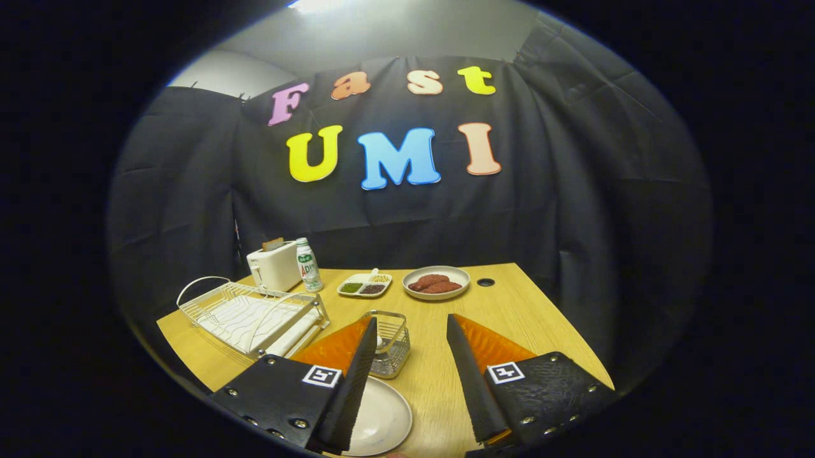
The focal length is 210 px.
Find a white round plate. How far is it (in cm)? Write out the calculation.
Position in the image: (460, 277)
Edge pixels: (402, 283), (468, 283)
Size in the image = 468 - 402 = 66 px
Real size ~ 19.6 cm
Distance = focal length * real size / size in the image = 210 * 19.6 / 66 = 62.4 cm
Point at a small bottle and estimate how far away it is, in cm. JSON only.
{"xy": [307, 263], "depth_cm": 57.5}
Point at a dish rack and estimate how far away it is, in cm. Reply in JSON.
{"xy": [264, 322], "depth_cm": 38.6}
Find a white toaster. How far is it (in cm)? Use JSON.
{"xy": [272, 264], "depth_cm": 53.3}
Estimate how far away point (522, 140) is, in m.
0.751
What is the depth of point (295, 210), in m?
0.859
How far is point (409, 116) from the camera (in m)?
0.779
